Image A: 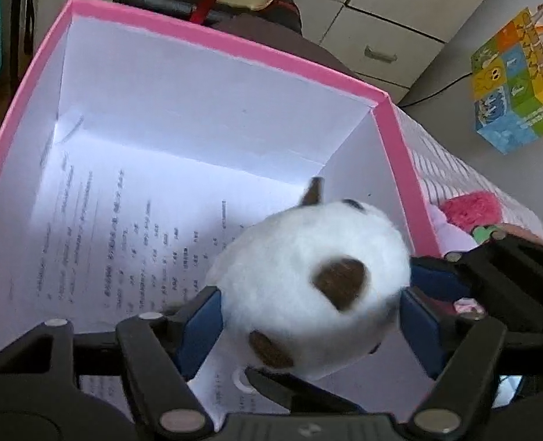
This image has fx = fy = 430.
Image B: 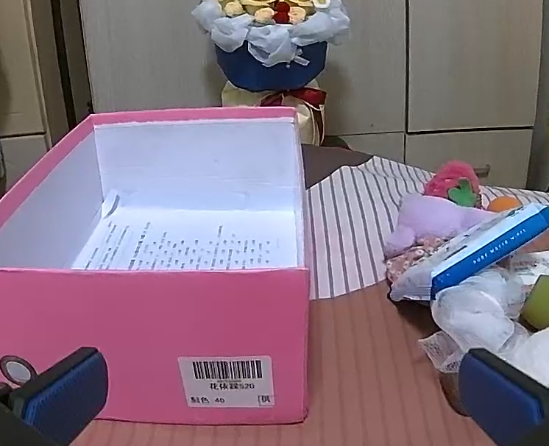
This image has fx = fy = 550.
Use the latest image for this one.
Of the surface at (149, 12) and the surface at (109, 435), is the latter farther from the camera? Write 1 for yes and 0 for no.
0

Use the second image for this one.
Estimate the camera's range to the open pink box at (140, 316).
I'd estimate 273 millimetres.

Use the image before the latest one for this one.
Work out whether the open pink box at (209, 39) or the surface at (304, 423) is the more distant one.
Looks like the open pink box at (209, 39).

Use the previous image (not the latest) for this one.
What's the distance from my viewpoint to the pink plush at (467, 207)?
The depth is 360 millimetres.

